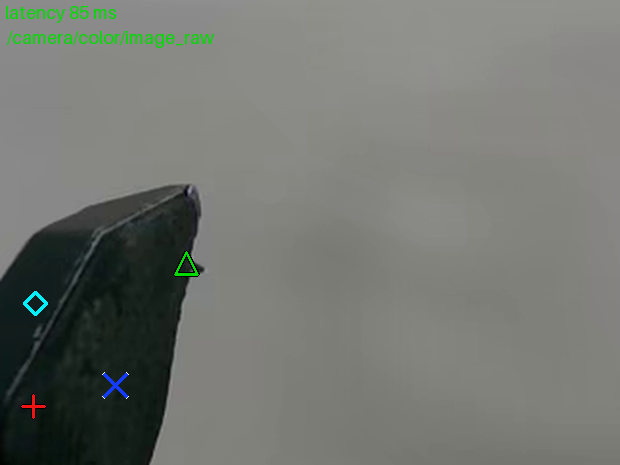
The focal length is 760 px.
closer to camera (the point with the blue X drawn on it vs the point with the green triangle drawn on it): point with the blue X drawn on it
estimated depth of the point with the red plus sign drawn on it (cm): 6
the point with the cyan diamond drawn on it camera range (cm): 7
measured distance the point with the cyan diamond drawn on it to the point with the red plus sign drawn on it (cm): 1
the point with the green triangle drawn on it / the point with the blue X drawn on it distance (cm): 3
